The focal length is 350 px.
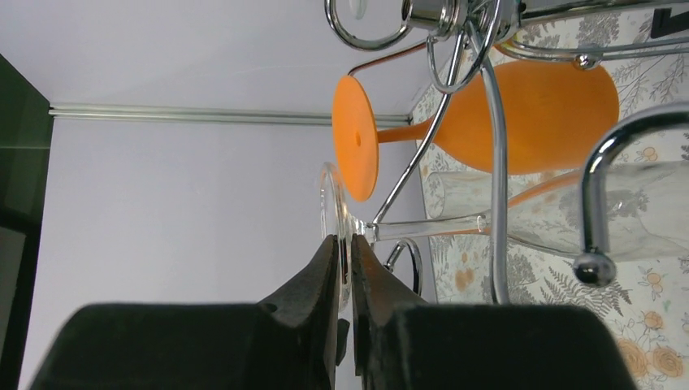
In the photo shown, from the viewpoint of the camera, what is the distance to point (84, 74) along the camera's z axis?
77.2 centimetres

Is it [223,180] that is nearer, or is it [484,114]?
[484,114]

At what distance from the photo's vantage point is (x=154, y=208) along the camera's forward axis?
87.5cm

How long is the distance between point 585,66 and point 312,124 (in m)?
0.877

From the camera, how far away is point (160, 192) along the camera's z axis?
2.911 feet

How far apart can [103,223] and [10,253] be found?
1792 mm

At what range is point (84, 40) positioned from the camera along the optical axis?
679mm

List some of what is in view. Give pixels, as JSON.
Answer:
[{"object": "wire rack", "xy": [498, 162]}, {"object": "orange glass", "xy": [527, 114]}, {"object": "clear wine glass", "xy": [634, 211]}]

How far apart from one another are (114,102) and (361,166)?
3.036 feet

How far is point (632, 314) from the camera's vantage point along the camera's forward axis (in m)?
0.384

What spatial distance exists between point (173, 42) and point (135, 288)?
1.830ft

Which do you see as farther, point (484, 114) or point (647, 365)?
point (647, 365)

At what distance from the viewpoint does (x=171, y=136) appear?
0.929 metres

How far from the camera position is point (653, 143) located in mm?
362

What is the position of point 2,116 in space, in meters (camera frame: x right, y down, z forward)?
(-2.047, -0.488, 2.061)

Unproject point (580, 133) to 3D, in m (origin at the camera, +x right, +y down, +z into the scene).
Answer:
(0.147, -0.041, 0.220)

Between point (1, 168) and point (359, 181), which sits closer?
point (359, 181)

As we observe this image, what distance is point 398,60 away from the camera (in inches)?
31.79
